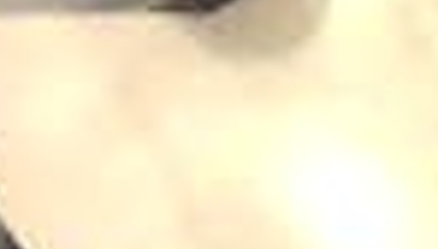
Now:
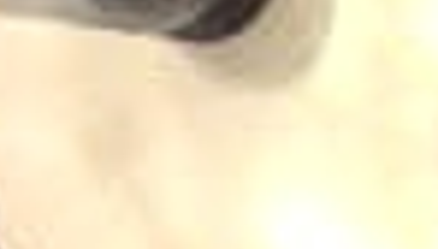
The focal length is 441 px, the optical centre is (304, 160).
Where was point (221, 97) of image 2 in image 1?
[222, 68]
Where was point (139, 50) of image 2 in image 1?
[133, 23]
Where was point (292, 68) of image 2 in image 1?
[293, 38]
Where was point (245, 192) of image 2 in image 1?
[251, 166]
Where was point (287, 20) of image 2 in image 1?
out of view
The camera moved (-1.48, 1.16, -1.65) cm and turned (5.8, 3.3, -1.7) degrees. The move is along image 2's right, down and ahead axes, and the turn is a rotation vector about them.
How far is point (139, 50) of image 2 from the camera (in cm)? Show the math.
In image 1: (133, 23)
Lens distortion: too large to triangulate
Estimated depth ≈ 35.3 cm
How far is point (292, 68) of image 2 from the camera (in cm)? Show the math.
In image 1: (293, 38)
Lens distortion: small
With the camera's turn undone = (293, 38) rotated by (-5.8, -3.3, 1.7) degrees = (271, 84)
Parallax in x = 271 − 292 = -21 px
Pixels from centre = 271 − 304 = -33 px
Depth = (focal length × move right − pixels from centre × move ahead) / parallax = (441 × (-1.48) − (-33) × (-1.65)) / (-21) = (-652.68 − 54.45) / (-21) = -707.13 / (-21) = 33.7 cm
